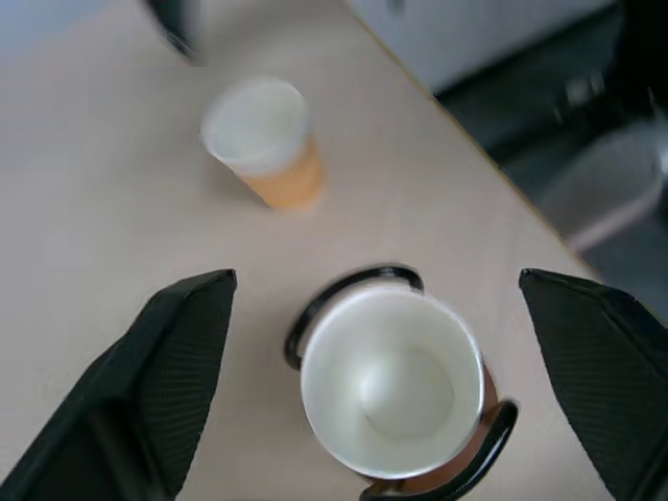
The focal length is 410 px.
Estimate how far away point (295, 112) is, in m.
0.282
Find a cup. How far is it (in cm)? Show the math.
Position in the image: (256, 127)
Edge pixels: (240, 177), (306, 105)
Size in pixels = √((306 − 240)² + (177 − 105)²) = 98 px
Actual size ≈ 6.6 cm
Distance = focal length × actual size / size in pixels = 410 × 6.6 / 98 = 27.6 cm
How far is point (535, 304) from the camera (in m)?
0.099
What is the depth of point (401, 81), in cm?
36.3
